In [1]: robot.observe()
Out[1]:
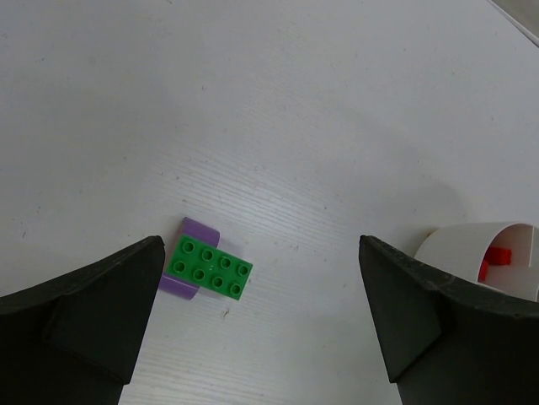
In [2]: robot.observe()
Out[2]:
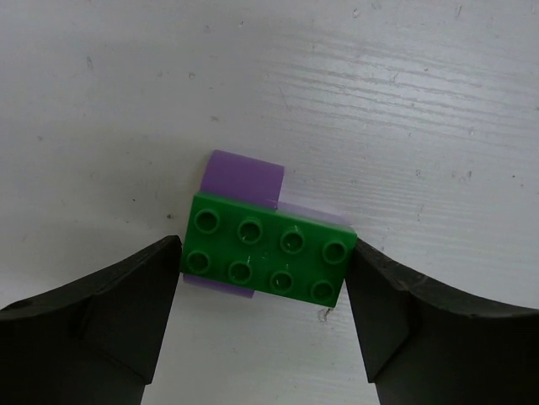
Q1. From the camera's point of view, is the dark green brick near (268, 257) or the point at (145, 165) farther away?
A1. Probably the point at (145, 165).

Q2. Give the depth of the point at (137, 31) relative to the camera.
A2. It's 0.136 m away.

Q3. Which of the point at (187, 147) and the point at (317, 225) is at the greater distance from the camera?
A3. It would be the point at (187, 147).

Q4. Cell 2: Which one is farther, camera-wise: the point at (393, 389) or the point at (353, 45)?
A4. The point at (353, 45) is farther.

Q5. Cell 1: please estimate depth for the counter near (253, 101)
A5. 0.312 m from the camera.

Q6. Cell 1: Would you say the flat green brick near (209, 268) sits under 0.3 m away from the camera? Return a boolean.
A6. true

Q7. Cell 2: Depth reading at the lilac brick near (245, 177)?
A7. Its depth is about 0.131 m.

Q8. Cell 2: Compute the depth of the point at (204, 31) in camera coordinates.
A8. It's about 0.135 m away.

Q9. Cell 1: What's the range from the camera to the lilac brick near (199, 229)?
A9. Its depth is about 0.270 m.

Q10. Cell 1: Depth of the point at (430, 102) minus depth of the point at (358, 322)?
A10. 0.069 m more distance.

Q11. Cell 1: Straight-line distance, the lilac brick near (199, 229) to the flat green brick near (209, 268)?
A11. Around 0.034 m, point to point.

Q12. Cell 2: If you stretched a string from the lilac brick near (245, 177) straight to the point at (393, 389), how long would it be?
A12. That's roughly 0.086 m.

